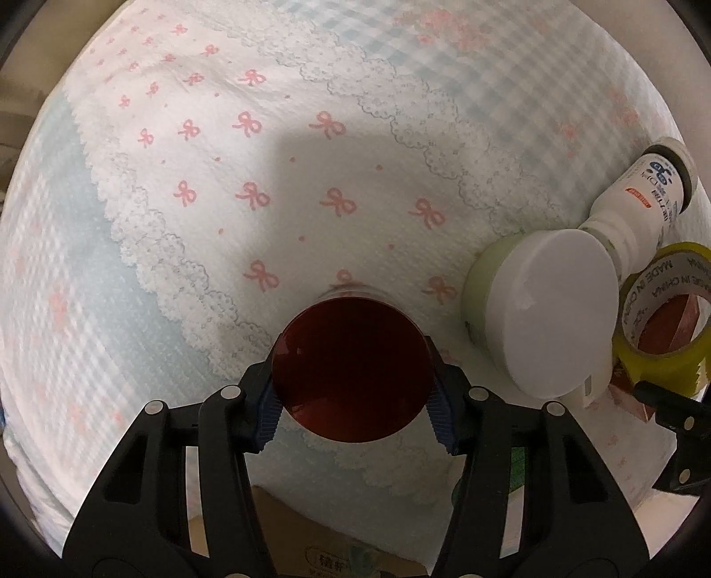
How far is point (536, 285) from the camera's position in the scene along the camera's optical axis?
0.253ft

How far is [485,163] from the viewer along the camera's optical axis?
0.110 m

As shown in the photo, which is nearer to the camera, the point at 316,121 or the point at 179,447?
the point at 179,447

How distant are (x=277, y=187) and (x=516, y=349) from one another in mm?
114

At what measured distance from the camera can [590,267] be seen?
0.074 metres

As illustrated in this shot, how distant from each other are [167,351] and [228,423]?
0.273ft

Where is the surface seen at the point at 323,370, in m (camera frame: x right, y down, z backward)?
(-0.011, 0.032, -0.086)

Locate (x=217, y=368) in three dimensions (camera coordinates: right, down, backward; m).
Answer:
(-0.068, 0.046, -0.115)

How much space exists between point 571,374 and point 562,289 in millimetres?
36

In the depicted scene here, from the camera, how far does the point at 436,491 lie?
11.7cm

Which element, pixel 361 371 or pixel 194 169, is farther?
pixel 194 169

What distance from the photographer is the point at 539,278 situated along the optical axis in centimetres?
7.7

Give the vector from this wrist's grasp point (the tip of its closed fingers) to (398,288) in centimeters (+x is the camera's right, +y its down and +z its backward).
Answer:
(1.8, -2.9, 1.8)

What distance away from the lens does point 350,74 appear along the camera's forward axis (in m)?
0.110

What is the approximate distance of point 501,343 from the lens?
0.082m

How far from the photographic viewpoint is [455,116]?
110 mm

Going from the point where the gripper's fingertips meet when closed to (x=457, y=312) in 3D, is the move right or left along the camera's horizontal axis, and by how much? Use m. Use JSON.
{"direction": "right", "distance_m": 0.045}

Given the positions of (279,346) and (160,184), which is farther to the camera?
(160,184)

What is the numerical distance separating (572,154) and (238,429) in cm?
19.8

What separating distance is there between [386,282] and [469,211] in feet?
0.159

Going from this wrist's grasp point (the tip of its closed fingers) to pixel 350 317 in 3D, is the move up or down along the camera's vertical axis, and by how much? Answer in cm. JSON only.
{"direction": "up", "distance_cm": 2.1}

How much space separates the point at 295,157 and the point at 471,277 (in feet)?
0.304

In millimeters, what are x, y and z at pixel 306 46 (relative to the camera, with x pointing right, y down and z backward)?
(-27, -124, -110)

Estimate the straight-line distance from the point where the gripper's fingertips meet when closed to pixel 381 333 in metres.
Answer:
0.049

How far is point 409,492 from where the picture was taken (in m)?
0.118
